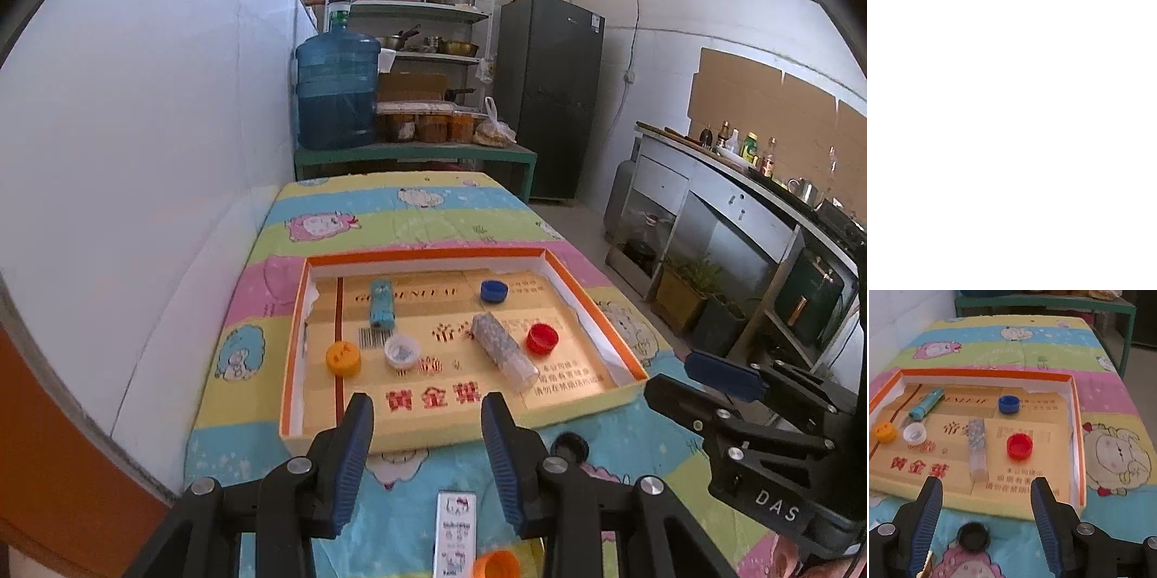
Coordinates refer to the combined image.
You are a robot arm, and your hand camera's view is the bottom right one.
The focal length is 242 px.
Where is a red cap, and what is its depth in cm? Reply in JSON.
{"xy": [1019, 446], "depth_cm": 28.5}
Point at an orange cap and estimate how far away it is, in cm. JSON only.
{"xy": [884, 433], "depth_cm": 30.8}
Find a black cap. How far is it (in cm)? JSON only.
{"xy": [973, 535], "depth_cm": 20.1}
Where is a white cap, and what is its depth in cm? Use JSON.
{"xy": [915, 433], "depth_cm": 31.3}
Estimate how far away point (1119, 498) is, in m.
0.223
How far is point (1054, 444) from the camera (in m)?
0.286
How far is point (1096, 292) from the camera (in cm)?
88.1
